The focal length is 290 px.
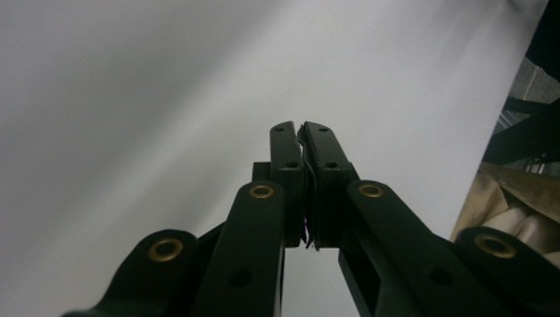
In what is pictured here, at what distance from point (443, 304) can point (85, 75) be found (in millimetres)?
176

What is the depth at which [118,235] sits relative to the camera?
0.140 m

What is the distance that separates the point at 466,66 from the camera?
23.6cm

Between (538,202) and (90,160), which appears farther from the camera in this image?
(538,202)

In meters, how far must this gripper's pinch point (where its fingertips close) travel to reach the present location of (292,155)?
0.013

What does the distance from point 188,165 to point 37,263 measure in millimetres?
78

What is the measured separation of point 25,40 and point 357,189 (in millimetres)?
174

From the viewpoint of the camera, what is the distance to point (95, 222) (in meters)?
0.138

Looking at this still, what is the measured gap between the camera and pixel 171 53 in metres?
0.163

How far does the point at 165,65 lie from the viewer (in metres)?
0.161

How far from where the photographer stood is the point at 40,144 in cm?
13.6

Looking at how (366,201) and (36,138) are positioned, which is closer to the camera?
(366,201)

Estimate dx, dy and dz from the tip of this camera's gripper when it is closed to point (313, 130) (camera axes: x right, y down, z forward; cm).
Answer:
(0.8, -0.6, 0.4)

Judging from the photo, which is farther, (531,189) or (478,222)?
(531,189)

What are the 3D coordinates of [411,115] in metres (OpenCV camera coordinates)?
(0.096, -0.032, 0.209)

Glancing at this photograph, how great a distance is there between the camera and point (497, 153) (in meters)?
0.465

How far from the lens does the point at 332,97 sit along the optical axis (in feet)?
0.630

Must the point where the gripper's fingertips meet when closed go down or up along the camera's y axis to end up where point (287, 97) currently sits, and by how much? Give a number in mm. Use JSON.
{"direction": "up", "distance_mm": 34}

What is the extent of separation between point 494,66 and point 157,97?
0.271 m

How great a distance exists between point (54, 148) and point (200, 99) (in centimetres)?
7.4

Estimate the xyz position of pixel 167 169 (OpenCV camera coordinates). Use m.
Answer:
(-0.060, 0.006, 0.152)

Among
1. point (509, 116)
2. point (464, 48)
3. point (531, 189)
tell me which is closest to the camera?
point (464, 48)

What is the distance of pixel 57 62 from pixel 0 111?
1.33 inches

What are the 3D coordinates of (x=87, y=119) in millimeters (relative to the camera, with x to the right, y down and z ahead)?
(-97, -20, 144)

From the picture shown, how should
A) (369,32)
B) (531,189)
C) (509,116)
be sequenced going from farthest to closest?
(509,116) > (531,189) > (369,32)

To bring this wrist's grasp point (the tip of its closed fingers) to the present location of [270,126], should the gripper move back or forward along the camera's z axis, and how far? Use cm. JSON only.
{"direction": "forward", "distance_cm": 6.7}

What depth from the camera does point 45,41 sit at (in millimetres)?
144
